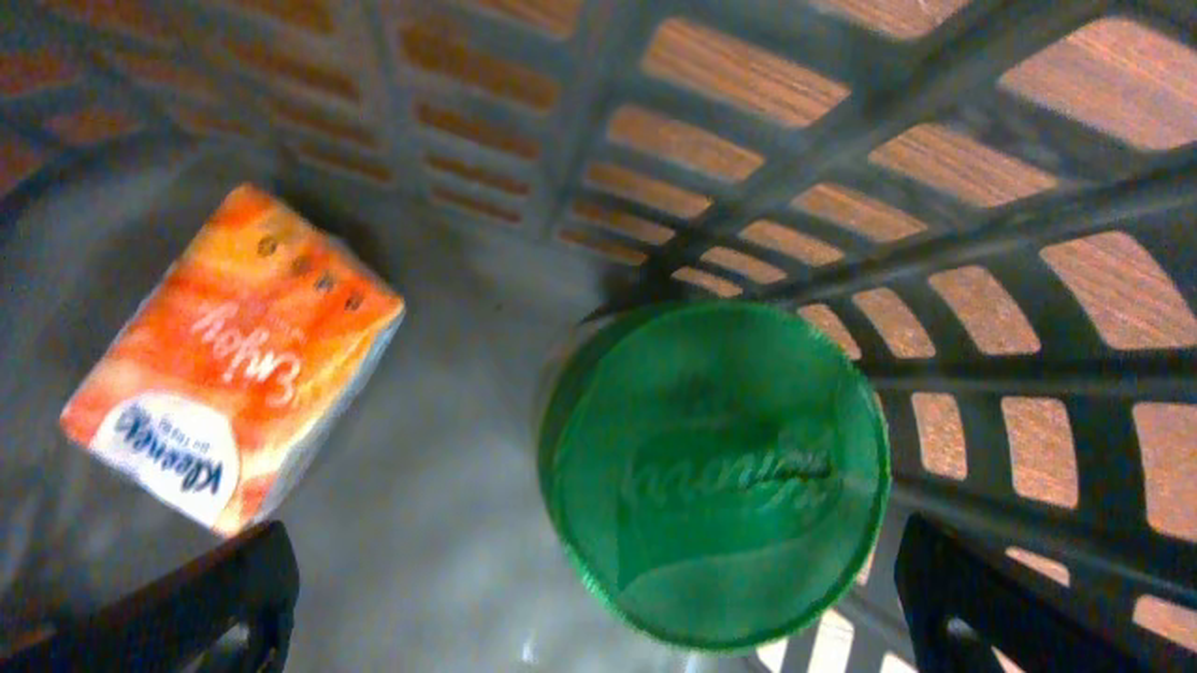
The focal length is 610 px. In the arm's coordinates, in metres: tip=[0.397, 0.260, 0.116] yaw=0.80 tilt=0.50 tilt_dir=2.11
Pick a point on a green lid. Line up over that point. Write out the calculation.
Green lid: at (711, 475)
Where the gripper would land: (579, 517)
Gap right in the image ≈ 0.024 m
Gap up in the image ≈ 0.008 m
Image right, in the arm's axes = (cos(yaw), sin(yaw)) = (cos(0.80), sin(0.80)) = (0.697, 0.717)
Image up, in the arm's axes = (-sin(yaw), cos(yaw)) = (-0.717, 0.697)
Move = gap right * image right + gap up * image up = 0.024 * (0.697, 0.717) + 0.008 * (-0.717, 0.697) = (0.011, 0.023) m
Goal = tip + move = (0.397, 0.260) + (0.011, 0.023) = (0.408, 0.283) m
Length of the move = sqrt(0.011^2 + 0.023^2) = 0.025 m
Lined up before moving (within 0.02 m)? 0.025 >= 0.02, so no
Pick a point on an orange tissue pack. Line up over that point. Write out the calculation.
Orange tissue pack: at (236, 374)
Where the gripper would land: (579, 517)
Gap right in the image ≈ -0.082 m
Gap up in the image ≈ 0.025 m
Image right, in the arm's axes = (cos(yaw), sin(yaw)) = (cos(0.80), sin(0.80)) = (0.697, 0.717)
Image up, in the arm's axes = (-sin(yaw), cos(yaw)) = (-0.717, 0.697)
Move = gap right * image right + gap up * image up = -0.082 * (0.697, 0.717) + 0.025 * (-0.717, 0.697) = (-0.075, -0.041) m
Goal = tip + move = (0.397, 0.260) + (-0.075, -0.041) = (0.322, 0.219) m
Length of the move = sqrt((-0.075)^2 + (-0.041)^2) = 0.085 m
Lined up before moving (within 0.02 m)? 0.085 >= 0.02, so no
